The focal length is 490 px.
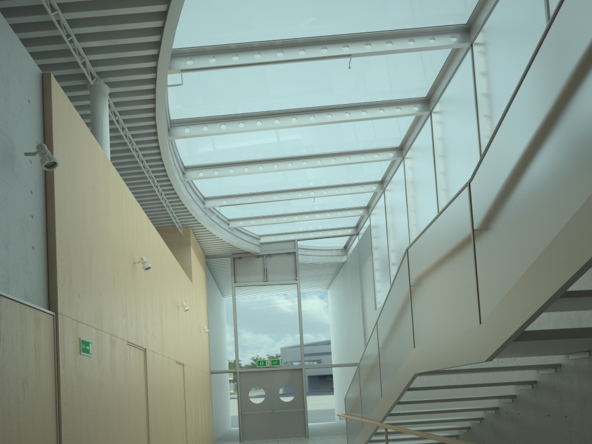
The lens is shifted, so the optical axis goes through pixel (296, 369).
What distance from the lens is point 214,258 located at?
15.0 meters

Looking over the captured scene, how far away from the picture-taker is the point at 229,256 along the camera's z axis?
15.0 meters

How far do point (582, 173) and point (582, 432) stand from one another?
3297 mm

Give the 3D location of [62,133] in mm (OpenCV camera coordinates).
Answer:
(-2068, -2080, 4344)

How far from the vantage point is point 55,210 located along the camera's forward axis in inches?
162

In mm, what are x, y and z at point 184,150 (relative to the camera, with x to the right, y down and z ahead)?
(-2078, -4068, 9123)

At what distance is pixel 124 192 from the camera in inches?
246

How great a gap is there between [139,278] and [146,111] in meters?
2.40

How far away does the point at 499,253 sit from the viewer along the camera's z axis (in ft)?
9.86

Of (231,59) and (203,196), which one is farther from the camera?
(203,196)

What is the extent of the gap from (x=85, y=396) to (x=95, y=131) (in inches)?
136

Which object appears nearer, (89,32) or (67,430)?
(67,430)

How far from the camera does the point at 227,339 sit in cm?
1484

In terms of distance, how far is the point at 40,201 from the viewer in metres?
4.00

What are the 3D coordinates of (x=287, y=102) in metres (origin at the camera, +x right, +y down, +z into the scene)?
(-0.15, -4.33, 7.98)

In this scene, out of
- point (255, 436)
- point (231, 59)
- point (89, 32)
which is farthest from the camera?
point (255, 436)

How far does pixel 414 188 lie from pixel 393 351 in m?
5.28

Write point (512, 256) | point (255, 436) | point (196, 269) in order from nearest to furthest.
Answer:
point (512, 256) < point (196, 269) < point (255, 436)

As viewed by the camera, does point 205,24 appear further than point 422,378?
No

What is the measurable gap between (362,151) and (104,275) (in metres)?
6.80

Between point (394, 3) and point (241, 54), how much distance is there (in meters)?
2.03

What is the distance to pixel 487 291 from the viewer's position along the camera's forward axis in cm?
319

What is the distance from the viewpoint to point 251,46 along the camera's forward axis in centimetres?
652
